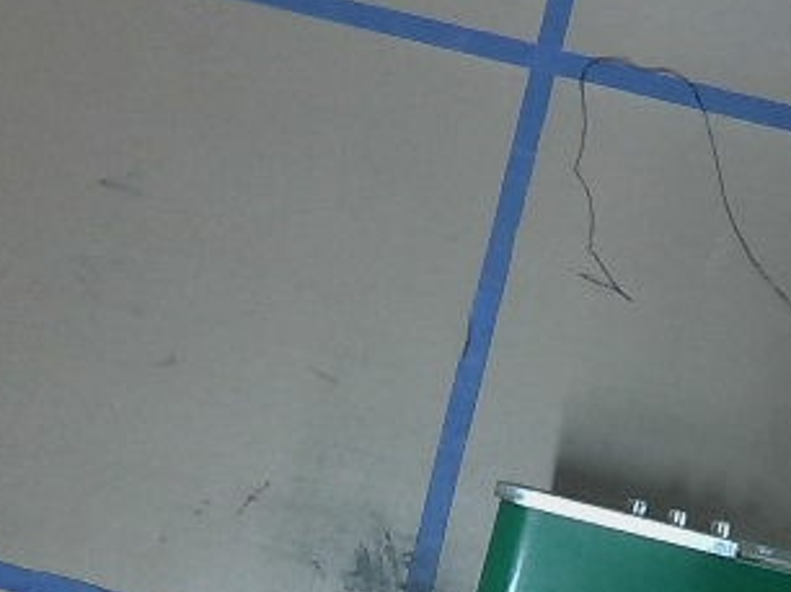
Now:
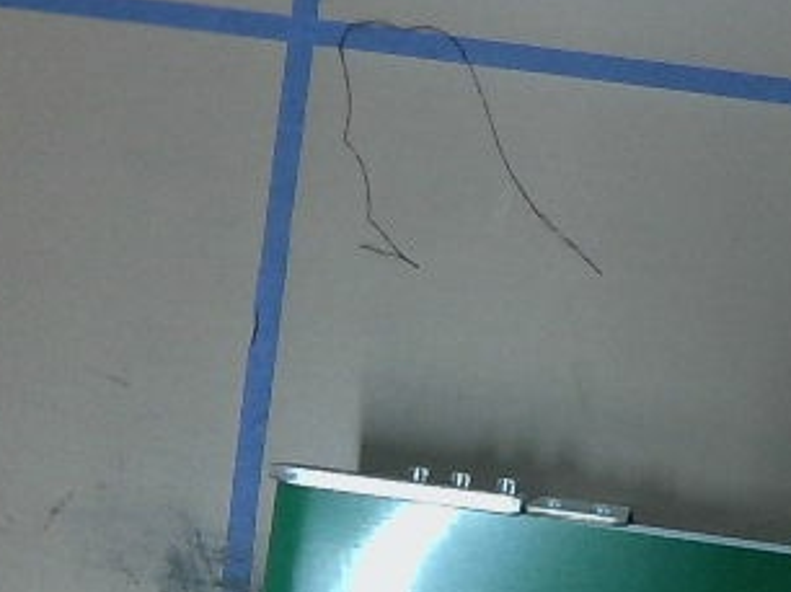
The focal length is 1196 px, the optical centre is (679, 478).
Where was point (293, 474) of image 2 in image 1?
[518, 494]
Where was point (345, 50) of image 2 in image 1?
[585, 83]
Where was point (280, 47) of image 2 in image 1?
[523, 73]
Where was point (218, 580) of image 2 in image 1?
[402, 583]
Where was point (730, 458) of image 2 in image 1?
out of view
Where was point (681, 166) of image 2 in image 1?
out of view
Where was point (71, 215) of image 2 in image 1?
[300, 213]
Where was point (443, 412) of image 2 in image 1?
[639, 444]
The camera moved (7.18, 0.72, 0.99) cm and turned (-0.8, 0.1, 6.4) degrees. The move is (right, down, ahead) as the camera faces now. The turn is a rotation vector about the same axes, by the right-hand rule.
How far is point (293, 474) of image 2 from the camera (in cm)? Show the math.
Match in image 1: (518, 494)
Lens distortion: small
Without the rotation = (518, 494) rotated by (0.8, -0.1, -6.4) degrees = (518, 495)
Parallax in x = 518 − 293 = 225 px
Pixels from centre = 518 − 679 = -161 px
Depth = (focal length × move right − pixels from centre × move ahead) ÷ parallax = (1196 × 7.18 − (-161) × 0.99) ÷ 225 = (8587.28 − (-159.39)) ÷ 225 = 8746.67 ÷ 225 = 38.9 cm
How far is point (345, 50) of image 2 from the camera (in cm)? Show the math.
Match in image 1: (585, 83)
Lens distortion: small
Without the rotation = (585, 83) rotated by (0.8, -0.1, -6.4) degrees = (538, 78)
Parallax in x = 538 − 345 = 193 px
Pixels from centre = 538 − 679 = -141 px
Depth = (focal length × move right − pixels from centre × move ahead) ÷ parallax = (1196 × 7.18 − (-141) × 0.99) ÷ 193 = (8587.28 − (-139.59)) ÷ 193 = 8726.87 ÷ 193 = 45.2 cm
